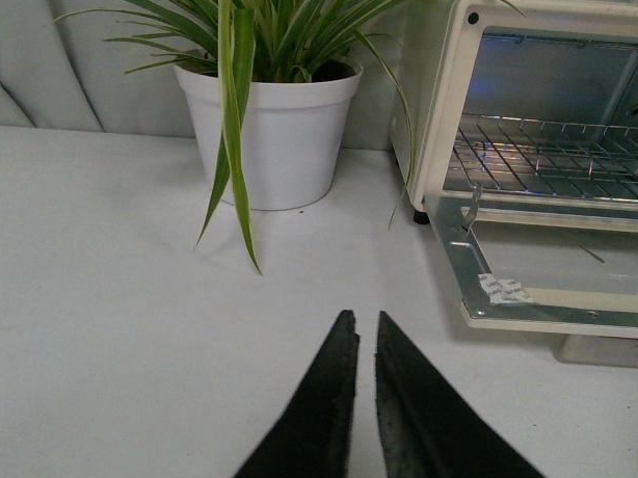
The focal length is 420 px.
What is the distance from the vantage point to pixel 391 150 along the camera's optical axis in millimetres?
570

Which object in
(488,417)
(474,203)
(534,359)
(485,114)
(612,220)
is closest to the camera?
(488,417)

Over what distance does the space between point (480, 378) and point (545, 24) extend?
0.799 feet

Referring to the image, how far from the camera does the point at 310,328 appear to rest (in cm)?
28.8

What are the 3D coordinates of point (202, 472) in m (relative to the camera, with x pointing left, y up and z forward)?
(0.058, -0.115, 0.201)

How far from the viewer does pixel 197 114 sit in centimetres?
38.0

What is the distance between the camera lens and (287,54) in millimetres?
370

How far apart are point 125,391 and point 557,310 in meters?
0.266

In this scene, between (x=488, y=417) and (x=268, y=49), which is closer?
(x=488, y=417)

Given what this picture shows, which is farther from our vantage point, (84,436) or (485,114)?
(485,114)

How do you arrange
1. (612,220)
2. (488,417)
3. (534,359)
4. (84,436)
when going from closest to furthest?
(84,436)
(488,417)
(534,359)
(612,220)

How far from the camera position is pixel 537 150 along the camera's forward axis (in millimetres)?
494

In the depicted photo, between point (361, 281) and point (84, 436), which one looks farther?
point (361, 281)

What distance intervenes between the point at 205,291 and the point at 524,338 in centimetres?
23.6

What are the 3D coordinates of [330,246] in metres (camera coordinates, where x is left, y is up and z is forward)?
(-0.011, -0.007, 0.378)

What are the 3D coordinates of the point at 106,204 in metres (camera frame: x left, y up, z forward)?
(0.216, 0.035, 0.420)

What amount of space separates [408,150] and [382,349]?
0.344 m

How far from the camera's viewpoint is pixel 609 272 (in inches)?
14.48

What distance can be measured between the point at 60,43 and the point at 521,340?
1.901 feet

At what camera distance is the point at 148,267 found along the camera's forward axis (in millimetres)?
336

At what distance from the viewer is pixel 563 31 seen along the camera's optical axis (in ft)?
0.946

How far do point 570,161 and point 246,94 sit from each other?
0.390 m

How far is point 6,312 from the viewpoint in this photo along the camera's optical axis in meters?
0.283
